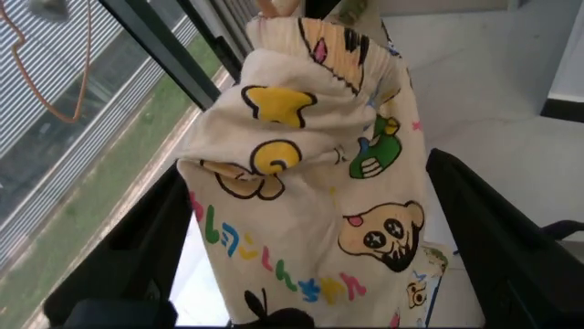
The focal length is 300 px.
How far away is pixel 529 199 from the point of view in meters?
0.739

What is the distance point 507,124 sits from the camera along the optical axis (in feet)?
2.815

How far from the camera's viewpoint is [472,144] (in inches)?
34.28

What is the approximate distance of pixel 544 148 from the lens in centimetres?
78.7

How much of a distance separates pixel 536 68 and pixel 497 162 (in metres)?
0.367

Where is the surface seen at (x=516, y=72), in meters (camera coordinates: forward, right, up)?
(0.942, 0.712, 0.286)

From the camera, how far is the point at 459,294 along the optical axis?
23.27 inches

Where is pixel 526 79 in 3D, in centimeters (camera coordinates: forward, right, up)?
(91.7, 72.1, 25.6)

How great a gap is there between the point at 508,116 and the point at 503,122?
0.026 meters

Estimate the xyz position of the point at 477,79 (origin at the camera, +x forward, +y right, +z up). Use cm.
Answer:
(99.4, 62.1, 28.1)

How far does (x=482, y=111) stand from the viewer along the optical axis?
91.8 centimetres

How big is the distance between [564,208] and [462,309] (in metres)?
0.376

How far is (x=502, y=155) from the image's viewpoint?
32.33 inches

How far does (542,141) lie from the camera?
0.799 metres

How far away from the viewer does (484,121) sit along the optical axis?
89.6cm
